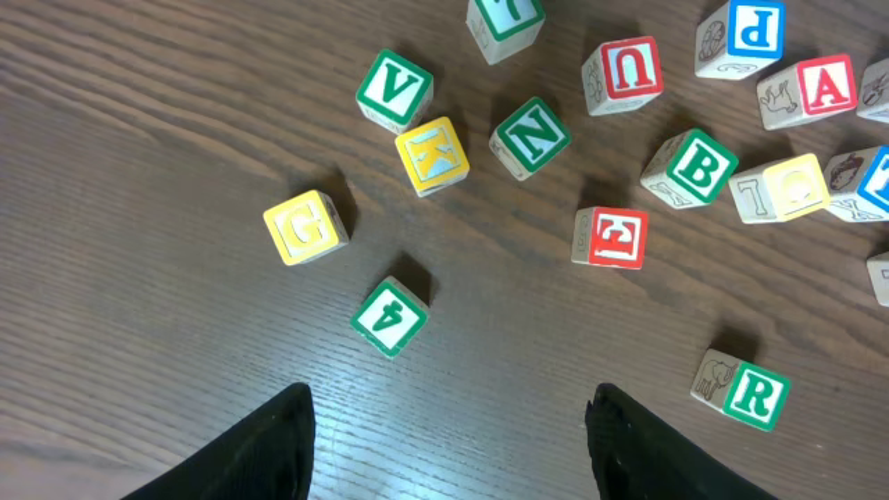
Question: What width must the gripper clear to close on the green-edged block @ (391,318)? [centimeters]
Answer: approximately 3.0 cm

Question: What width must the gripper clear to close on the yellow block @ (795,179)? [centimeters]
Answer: approximately 2.9 cm

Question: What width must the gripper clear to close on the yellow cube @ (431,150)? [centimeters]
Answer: approximately 3.0 cm

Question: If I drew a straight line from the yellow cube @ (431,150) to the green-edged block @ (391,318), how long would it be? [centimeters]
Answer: approximately 8.7 cm

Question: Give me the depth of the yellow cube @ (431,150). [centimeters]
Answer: approximately 22.8 cm

